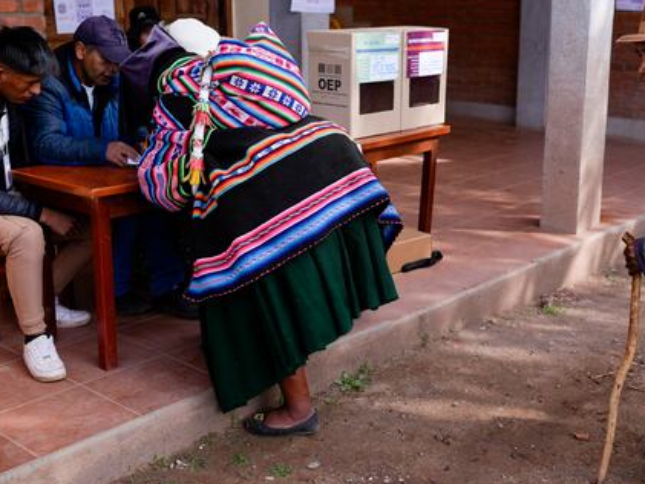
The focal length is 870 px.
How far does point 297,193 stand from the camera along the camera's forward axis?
330 cm

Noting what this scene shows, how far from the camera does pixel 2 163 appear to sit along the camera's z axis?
3774 mm

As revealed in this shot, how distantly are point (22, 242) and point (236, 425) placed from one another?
1.16 m

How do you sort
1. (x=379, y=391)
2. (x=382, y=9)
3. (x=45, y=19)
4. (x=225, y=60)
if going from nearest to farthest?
(x=225, y=60) → (x=379, y=391) → (x=45, y=19) → (x=382, y=9)

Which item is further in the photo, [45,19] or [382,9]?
[382,9]

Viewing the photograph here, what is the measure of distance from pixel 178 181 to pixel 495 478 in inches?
66.3

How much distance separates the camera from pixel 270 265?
3.29m

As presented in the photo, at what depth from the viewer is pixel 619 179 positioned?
7497 mm

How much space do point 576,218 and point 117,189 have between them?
11.0 ft

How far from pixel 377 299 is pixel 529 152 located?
18.4 ft

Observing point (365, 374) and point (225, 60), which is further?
point (365, 374)

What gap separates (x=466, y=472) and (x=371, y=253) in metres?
0.95

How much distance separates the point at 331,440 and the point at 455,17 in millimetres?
8225

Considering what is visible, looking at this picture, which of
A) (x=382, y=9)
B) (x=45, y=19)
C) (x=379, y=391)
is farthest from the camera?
(x=382, y=9)

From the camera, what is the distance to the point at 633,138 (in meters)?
9.58

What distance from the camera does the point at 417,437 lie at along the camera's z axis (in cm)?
373

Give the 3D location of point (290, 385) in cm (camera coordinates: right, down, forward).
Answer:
(-13, 59, 366)

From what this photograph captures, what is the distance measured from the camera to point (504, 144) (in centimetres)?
916

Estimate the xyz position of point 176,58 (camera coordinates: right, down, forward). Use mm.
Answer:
(-581, -733, 3521)

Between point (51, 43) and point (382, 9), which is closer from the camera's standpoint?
point (51, 43)

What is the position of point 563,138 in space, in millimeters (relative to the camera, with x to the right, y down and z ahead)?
(1583, -681, 5663)

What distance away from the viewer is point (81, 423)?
3308mm

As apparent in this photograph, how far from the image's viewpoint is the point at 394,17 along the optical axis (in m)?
11.5
